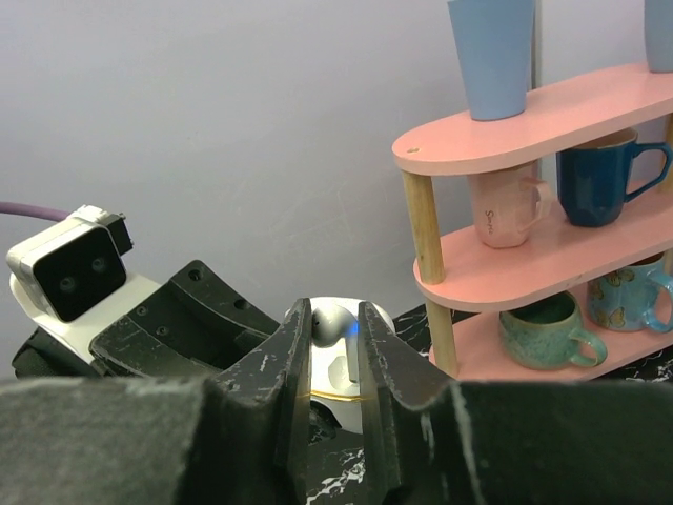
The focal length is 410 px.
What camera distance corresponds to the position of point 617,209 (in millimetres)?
510

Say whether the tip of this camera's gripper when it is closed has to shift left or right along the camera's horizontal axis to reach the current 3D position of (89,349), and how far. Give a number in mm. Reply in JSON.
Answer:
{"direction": "left", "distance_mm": 117}

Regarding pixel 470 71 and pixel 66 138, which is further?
pixel 66 138

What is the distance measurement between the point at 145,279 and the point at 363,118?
498mm

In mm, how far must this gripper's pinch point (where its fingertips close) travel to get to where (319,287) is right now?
590

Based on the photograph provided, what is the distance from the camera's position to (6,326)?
0.593m

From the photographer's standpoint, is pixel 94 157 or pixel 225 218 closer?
pixel 94 157

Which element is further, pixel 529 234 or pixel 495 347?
pixel 495 347

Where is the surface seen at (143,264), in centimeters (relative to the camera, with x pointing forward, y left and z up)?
(61.7, 29.7, -1.1)

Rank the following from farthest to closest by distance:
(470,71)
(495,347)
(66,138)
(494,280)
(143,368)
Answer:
(495,347)
(66,138)
(494,280)
(470,71)
(143,368)

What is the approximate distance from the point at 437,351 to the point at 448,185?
33.3 centimetres

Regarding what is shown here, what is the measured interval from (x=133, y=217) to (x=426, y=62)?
51.3 centimetres

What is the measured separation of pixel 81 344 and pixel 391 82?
589mm

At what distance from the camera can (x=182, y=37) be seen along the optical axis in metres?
0.535

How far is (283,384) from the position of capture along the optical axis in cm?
7.8

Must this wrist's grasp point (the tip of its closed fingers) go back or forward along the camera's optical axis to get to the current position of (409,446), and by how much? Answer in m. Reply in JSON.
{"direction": "back", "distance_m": 0.100}

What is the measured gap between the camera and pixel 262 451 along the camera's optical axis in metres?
0.053

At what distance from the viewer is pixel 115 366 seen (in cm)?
19.1

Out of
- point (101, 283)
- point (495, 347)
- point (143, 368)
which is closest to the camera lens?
point (143, 368)

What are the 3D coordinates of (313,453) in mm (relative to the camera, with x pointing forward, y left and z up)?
(566, 37, -272)

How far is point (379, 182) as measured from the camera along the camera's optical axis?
2.321ft

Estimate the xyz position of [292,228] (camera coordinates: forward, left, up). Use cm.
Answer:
(68.2, 7.9, 4.7)

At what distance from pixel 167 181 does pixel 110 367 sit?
1.479ft

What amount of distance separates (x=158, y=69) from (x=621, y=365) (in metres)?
0.734

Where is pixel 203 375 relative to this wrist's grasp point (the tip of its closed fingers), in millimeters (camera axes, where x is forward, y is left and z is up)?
(40, 62, -35)

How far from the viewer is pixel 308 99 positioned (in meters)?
0.617

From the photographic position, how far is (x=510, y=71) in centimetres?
43.1
